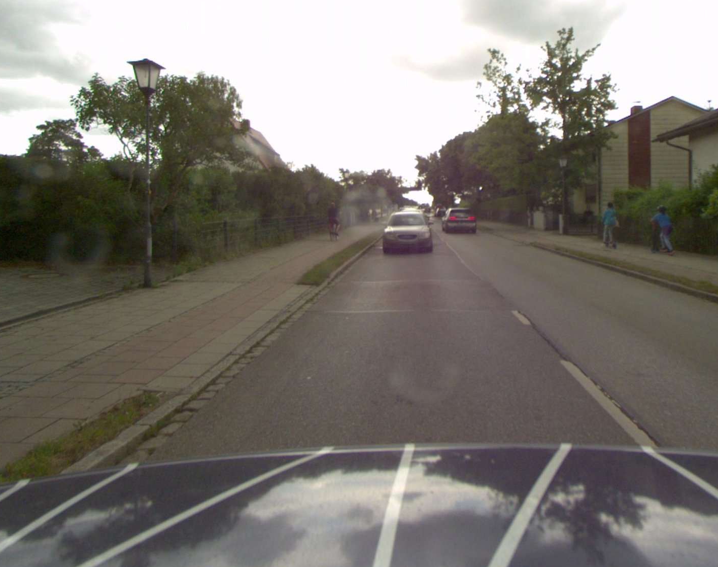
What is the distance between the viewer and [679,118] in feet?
89.6

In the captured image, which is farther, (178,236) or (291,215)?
(291,215)

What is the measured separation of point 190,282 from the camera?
1050cm

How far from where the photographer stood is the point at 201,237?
1306 centimetres

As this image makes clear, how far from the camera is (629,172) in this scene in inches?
1117

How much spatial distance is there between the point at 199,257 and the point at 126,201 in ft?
8.32

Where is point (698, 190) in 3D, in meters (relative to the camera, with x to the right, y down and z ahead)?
(10.55, -2.81, 12.94)

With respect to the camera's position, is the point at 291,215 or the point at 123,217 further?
the point at 291,215

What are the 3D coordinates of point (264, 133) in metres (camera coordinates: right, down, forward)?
(-10.69, -17.40, 52.72)

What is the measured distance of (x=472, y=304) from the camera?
7981 mm

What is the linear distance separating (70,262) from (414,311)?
9517 mm

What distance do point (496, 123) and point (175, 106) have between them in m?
22.6

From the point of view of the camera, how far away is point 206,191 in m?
15.1

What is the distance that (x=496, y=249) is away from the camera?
17.6 m

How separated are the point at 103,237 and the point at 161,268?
77.6 inches

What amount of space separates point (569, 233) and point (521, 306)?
1787 cm

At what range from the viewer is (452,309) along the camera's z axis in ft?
24.9

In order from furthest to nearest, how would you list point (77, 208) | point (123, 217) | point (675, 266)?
point (123, 217)
point (77, 208)
point (675, 266)

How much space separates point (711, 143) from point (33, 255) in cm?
2380

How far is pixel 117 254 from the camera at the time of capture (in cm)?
1302

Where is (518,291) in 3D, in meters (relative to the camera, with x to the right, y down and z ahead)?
(3.17, 0.15, 8.90)

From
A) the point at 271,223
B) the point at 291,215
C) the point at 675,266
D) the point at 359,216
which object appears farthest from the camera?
the point at 359,216

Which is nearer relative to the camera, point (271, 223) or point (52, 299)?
point (52, 299)
